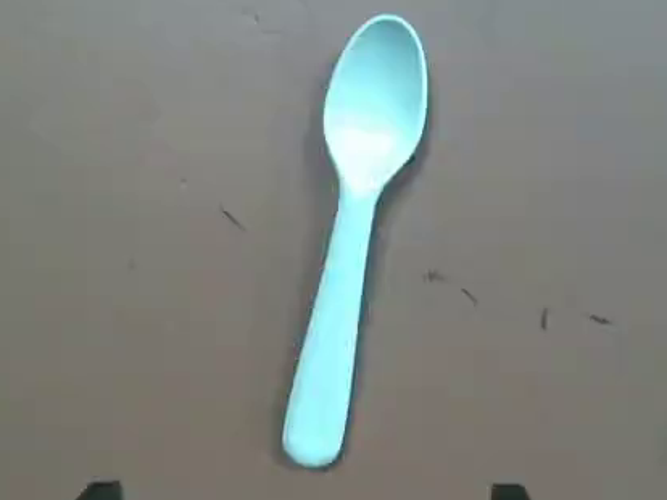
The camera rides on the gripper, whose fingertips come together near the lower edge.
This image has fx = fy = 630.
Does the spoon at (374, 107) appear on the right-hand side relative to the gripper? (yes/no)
Yes.
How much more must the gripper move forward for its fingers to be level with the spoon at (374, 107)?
Still 6 cm.
